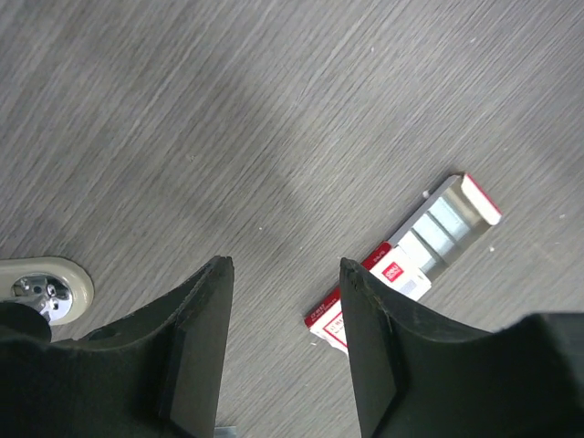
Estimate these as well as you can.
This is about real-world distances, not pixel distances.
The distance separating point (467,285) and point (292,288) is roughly 12 cm.
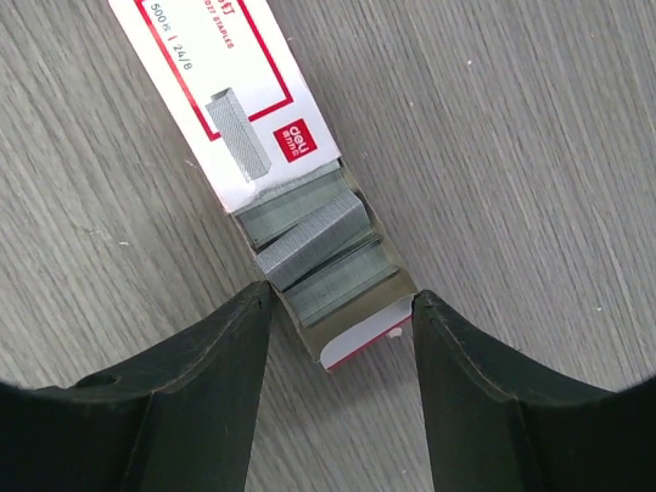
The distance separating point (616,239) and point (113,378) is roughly 18 cm.
